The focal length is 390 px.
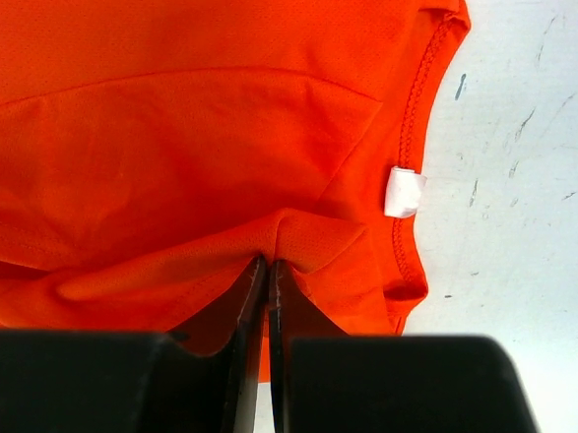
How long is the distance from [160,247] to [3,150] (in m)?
0.080

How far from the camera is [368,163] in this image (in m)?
0.195

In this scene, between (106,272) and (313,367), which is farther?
(106,272)

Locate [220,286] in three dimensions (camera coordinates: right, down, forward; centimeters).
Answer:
(-3.3, 3.3, 18.1)

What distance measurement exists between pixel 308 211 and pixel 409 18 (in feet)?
0.320

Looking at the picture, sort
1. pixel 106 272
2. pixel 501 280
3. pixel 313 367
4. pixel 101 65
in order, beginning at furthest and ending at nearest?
pixel 501 280 > pixel 106 272 > pixel 101 65 > pixel 313 367

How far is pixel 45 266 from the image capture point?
187mm

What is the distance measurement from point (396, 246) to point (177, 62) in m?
0.143

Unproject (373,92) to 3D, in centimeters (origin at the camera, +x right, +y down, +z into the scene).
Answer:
(3.9, -5.7, 17.8)

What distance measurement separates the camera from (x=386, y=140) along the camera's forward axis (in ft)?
0.629

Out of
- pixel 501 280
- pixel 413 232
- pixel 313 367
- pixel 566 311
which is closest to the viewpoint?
pixel 313 367

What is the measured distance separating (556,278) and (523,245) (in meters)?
0.042

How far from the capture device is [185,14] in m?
0.159

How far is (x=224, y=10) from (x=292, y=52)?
0.033 meters

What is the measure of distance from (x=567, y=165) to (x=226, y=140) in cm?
19.2

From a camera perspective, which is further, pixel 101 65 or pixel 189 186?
pixel 189 186

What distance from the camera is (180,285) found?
0.615 ft

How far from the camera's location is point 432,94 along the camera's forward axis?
185mm

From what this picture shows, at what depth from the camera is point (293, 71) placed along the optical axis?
0.171 meters

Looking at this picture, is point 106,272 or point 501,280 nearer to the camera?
point 106,272

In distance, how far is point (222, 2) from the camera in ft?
0.521

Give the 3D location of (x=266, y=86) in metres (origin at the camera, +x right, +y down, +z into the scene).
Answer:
(-0.010, -0.057, 0.171)

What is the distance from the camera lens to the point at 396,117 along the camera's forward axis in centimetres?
18.8
